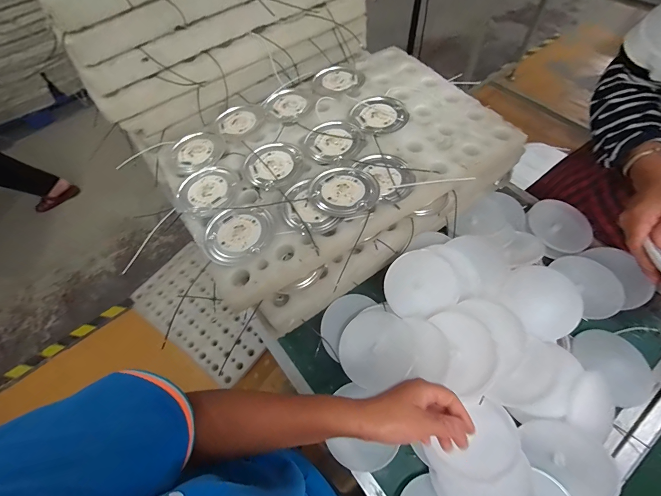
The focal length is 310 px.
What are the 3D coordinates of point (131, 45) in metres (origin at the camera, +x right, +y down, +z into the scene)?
(-0.306, -0.310, 0.477)

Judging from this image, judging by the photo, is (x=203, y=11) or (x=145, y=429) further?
(x=203, y=11)

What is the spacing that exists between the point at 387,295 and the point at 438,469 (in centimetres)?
24.0

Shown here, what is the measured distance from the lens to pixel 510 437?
1.298 ft

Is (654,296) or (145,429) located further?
(654,296)

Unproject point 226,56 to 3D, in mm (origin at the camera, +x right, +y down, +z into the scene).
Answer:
(-190, -348, 568)

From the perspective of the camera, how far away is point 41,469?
0.176m

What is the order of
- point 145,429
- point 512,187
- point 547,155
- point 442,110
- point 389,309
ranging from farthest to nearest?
1. point 547,155
2. point 512,187
3. point 442,110
4. point 389,309
5. point 145,429

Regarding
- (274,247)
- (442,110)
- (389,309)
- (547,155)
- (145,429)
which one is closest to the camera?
(145,429)

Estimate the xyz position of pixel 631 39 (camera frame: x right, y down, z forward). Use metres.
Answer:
(0.452, -0.314, 0.477)

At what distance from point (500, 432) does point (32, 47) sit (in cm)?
287.5

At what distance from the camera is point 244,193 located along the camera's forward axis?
0.495 metres

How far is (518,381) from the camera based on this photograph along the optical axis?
42.2cm

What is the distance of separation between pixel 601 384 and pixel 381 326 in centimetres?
31.0

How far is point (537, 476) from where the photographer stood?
41.6 centimetres

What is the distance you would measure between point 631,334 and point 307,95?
2.310 ft

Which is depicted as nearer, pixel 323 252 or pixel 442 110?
pixel 323 252

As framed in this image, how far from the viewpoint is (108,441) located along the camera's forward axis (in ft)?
0.712

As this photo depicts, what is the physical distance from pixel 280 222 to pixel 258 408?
24.6 centimetres

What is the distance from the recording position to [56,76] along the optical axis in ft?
6.640

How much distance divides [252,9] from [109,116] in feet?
1.007

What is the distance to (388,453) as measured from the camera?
0.433 meters

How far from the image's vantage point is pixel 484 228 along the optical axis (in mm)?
598
